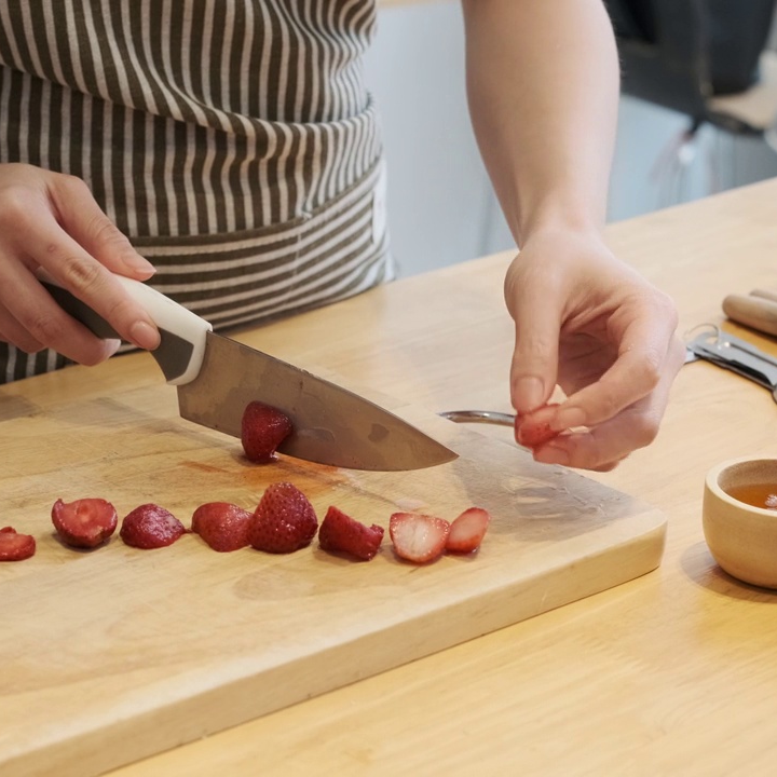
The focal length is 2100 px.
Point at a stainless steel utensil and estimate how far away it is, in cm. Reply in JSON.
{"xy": [271, 383], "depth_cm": 120.7}
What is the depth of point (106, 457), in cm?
122.0
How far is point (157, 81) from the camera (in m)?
1.326
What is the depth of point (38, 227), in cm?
117.8
